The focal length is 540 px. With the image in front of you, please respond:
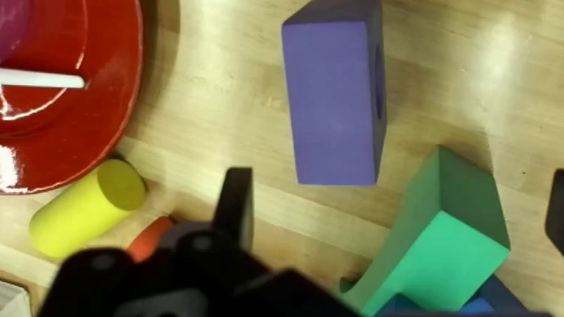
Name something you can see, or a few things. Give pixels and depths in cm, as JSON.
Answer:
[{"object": "purple block", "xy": [332, 102], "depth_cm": 23.1}]

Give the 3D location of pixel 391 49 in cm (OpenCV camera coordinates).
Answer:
(6.0, -5.9, 29.0)

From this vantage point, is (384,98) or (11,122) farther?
(11,122)

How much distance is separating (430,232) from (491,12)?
0.12m

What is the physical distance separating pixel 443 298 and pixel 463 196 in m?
0.05

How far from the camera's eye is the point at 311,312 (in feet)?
0.29

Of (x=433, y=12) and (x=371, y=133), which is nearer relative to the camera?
(x=371, y=133)

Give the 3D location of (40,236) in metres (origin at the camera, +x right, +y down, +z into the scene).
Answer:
(-0.157, 0.050, 0.364)

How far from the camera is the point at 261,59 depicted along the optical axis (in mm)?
312

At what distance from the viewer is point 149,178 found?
36.9 cm

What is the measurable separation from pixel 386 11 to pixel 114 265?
0.719 feet

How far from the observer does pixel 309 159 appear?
0.24 m

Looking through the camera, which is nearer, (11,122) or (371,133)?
(371,133)

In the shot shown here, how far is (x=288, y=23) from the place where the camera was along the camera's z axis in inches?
8.90

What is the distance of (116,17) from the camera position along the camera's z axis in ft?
1.00

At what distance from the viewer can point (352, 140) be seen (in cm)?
23.6

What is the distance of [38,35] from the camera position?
340 mm

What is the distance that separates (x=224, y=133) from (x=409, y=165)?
11.5cm
